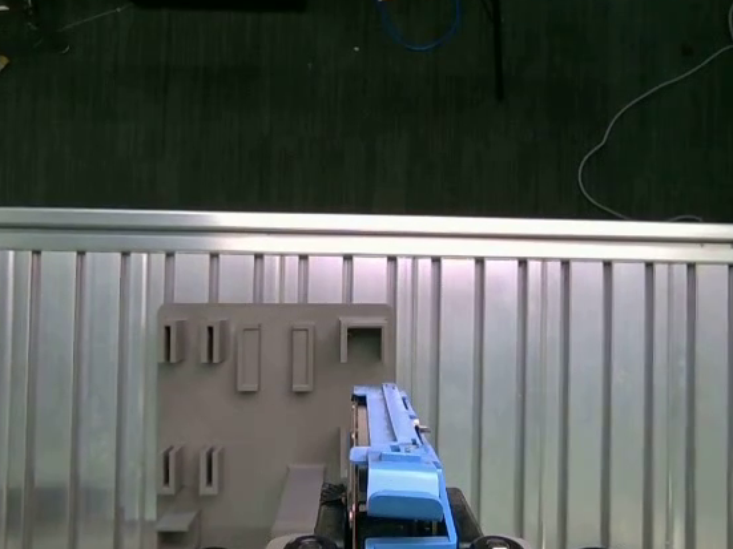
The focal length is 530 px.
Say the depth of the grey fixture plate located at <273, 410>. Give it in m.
0.453 m.
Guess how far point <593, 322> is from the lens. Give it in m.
0.484 m.
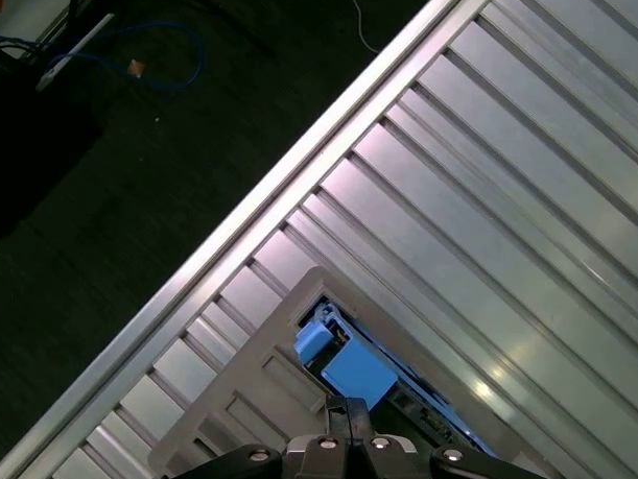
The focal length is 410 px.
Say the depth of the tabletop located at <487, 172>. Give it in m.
0.337 m.
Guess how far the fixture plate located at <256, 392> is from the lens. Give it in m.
0.319 m.
